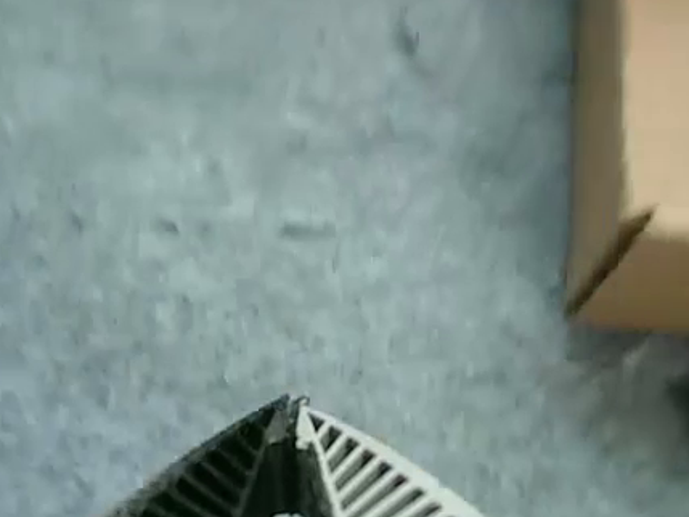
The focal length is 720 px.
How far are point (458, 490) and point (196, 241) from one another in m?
0.096

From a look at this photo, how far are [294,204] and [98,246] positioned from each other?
0.056 meters

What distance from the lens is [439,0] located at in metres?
0.236

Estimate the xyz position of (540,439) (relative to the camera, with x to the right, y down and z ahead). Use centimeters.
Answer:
(4.7, 4.3, 17.1)

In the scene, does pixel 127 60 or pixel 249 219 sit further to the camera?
pixel 127 60

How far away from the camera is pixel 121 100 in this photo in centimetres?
22.5

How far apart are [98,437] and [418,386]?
0.264ft

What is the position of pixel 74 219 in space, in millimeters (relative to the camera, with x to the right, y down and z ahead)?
(-77, -11, 206)

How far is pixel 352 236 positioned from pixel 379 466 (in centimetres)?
9.9

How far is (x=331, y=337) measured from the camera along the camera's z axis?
0.185 m

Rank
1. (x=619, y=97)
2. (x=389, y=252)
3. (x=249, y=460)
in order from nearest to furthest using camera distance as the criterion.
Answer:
(x=249, y=460) < (x=619, y=97) < (x=389, y=252)

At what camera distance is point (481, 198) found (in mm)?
203

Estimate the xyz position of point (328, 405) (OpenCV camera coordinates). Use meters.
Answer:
(-0.004, 0.036, 0.178)

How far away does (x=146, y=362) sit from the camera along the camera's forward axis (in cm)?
18.5

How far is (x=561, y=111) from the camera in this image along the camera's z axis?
215 millimetres

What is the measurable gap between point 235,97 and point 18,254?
78 mm

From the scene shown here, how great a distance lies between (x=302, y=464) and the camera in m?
0.116

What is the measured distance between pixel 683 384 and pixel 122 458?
0.451ft

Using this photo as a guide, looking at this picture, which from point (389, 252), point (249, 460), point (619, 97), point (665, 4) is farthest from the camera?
point (665, 4)

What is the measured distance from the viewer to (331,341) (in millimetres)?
185

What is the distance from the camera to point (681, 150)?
0.202 m

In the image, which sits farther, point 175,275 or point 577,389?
point 175,275
